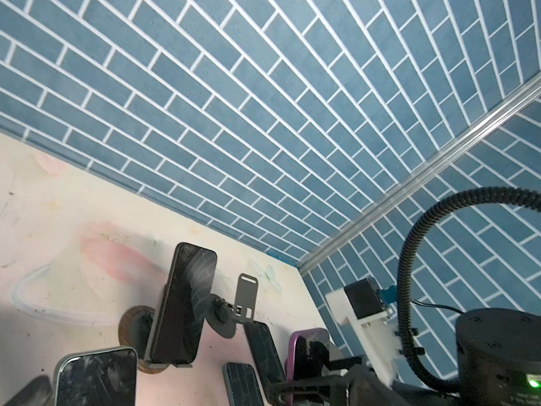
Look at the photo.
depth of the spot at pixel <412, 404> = 26 cm.
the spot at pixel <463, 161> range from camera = 92 cm.
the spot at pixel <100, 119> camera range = 52 cm.
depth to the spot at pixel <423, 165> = 95 cm.
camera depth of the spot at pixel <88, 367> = 20 cm.
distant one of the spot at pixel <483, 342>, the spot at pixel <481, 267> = The spot at pixel <481, 267>.
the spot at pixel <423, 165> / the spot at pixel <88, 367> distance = 94 cm.
